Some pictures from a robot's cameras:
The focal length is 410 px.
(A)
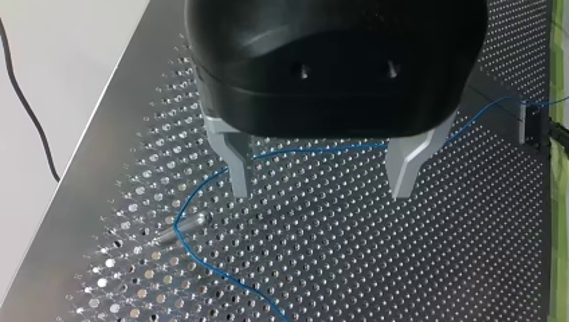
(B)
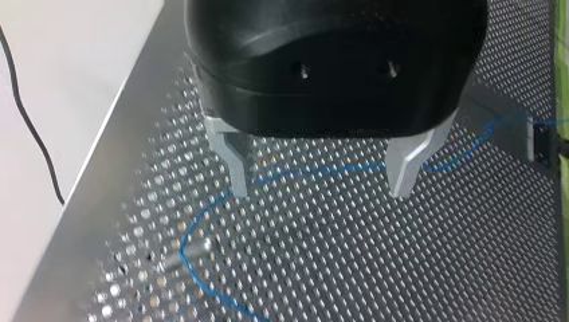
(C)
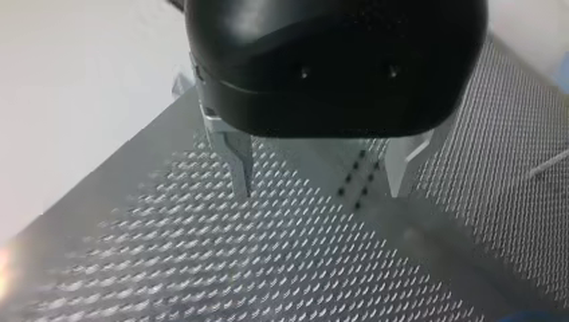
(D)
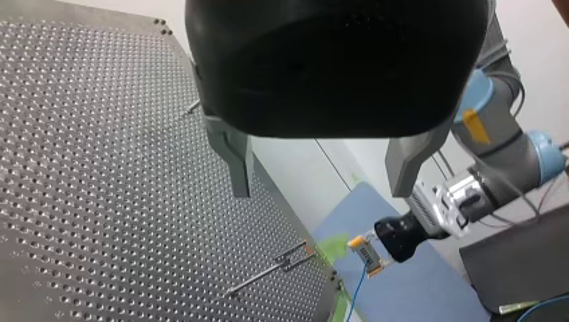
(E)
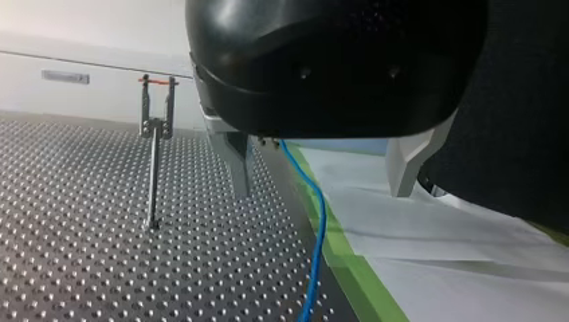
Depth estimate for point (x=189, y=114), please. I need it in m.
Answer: Point (x=189, y=114) is at a depth of 1.262 m.
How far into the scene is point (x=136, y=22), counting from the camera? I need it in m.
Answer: The camera sees point (x=136, y=22) at a depth of 1.377 m.
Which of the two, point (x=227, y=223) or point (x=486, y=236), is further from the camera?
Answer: Of point (x=227, y=223) and point (x=486, y=236), the camera is farther from point (x=486, y=236).
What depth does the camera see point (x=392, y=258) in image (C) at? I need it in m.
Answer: The distance between the lens and point (x=392, y=258) in image (C) is 0.566 m.
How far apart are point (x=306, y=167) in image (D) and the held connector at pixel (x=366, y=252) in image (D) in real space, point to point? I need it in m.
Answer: Measured in 3D, the distance from point (x=306, y=167) in image (D) to the held connector at pixel (x=366, y=252) in image (D) is 0.835 m.
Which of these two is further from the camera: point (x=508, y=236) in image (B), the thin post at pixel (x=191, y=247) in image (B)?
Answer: Given point (x=508, y=236) in image (B) and the thin post at pixel (x=191, y=247) in image (B), the farther one from the lens is point (x=508, y=236) in image (B).
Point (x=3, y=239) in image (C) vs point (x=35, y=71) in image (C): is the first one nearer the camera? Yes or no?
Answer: yes
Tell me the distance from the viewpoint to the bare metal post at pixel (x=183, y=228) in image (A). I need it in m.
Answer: The camera is separated from the bare metal post at pixel (x=183, y=228) in image (A) by 0.454 m.
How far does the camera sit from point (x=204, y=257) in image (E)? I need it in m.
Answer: The distance between the camera and point (x=204, y=257) in image (E) comes out to 0.426 m.
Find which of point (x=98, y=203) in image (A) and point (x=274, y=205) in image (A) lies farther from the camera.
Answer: As for point (x=98, y=203) in image (A) and point (x=274, y=205) in image (A), the farther away is point (x=274, y=205) in image (A).
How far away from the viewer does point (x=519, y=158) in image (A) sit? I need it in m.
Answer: The z-distance from the camera to point (x=519, y=158) in image (A) is 0.786 m.
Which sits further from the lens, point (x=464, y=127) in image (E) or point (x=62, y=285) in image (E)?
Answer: Comparing point (x=62, y=285) in image (E) with point (x=464, y=127) in image (E), the object at greater depth is point (x=464, y=127) in image (E).
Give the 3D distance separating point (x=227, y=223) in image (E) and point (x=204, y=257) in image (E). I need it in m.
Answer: The straight-line distance between point (x=227, y=223) in image (E) and point (x=204, y=257) in image (E) is 0.079 m.
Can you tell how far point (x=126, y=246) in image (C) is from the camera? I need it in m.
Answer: The photo places point (x=126, y=246) in image (C) at a depth of 0.420 m.
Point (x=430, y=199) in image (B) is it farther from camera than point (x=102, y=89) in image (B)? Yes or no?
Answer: yes
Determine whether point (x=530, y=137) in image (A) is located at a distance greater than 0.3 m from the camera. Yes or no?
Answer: yes
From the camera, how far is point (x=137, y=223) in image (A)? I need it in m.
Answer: Along the camera's viewing axis, point (x=137, y=223) in image (A) is 0.434 m out.
